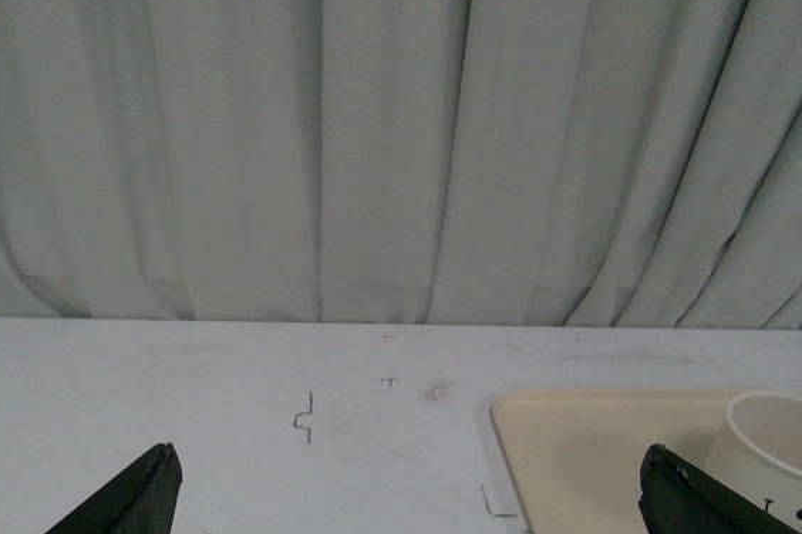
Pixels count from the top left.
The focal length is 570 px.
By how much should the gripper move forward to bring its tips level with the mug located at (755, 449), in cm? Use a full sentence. The fingertips would come level with the mug located at (755, 449) after a forward move of 18.9 centimeters.
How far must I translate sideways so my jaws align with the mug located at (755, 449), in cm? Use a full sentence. For the fingers to line up with the mug located at (755, 449), the hand should shift 24.8 centimeters right.
